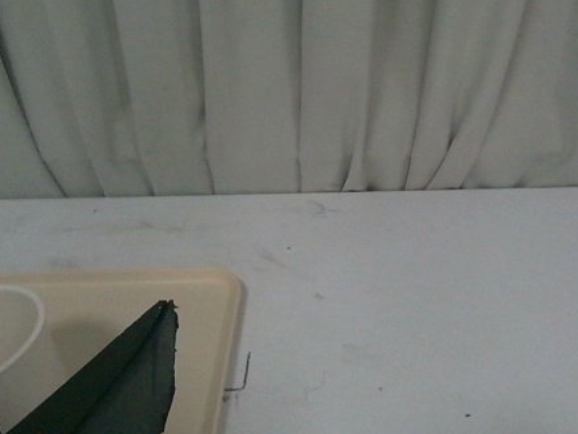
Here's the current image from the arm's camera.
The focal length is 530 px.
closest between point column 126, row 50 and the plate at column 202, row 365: plate at column 202, row 365
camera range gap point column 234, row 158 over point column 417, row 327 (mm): 141
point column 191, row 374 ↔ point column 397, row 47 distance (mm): 348
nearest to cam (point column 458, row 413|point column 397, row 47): point column 458, row 413
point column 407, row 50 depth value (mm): 507
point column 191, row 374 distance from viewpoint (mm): 418
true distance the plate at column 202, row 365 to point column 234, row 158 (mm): 242
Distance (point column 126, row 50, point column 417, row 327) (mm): 361
